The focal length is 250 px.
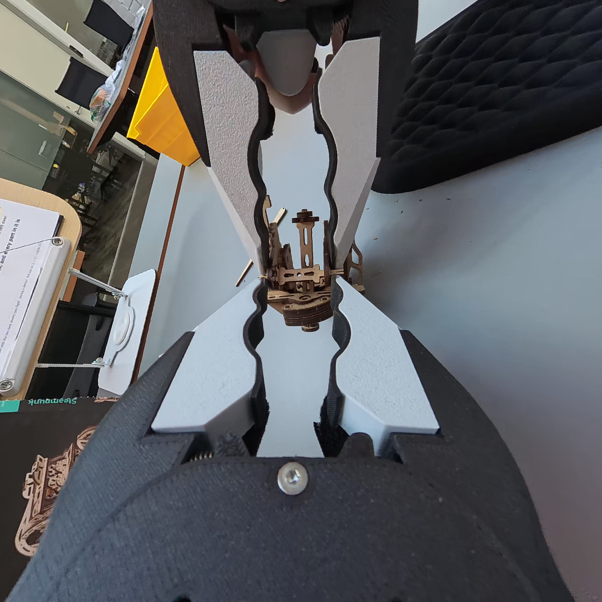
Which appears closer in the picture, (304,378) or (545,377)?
(545,377)

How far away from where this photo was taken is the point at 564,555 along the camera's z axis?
107 mm

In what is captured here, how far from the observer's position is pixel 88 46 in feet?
12.55

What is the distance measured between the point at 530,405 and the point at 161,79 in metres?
0.70

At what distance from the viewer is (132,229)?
3.53 meters

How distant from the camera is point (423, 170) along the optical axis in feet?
0.58

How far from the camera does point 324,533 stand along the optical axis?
4.3 cm

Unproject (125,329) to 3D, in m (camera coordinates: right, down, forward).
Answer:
(-0.322, 0.052, 0.465)

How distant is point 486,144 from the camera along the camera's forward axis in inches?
6.06

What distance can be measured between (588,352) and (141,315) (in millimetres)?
538

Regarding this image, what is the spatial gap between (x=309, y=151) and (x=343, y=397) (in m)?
0.29

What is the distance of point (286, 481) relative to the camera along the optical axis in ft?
0.17

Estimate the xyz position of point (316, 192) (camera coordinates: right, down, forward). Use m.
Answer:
(0.015, -0.111, 0.259)

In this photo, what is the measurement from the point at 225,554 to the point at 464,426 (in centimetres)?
5.8

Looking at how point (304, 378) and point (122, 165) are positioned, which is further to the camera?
point (122, 165)

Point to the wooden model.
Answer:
(301, 287)

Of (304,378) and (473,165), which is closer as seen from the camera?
(473,165)

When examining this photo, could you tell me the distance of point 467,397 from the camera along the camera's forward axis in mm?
69
